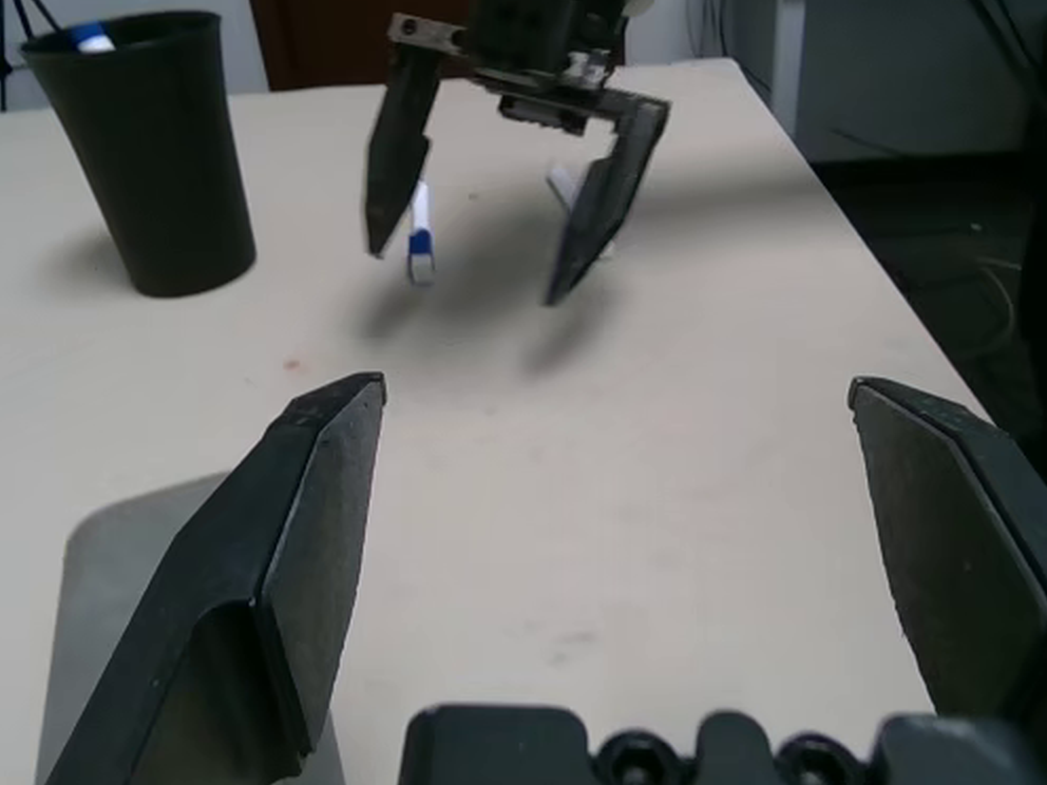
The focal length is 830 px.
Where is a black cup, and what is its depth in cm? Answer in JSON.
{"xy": [140, 104], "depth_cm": 33.6}
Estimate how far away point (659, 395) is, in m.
0.294
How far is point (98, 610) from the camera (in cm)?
19.5
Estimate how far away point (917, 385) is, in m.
0.285
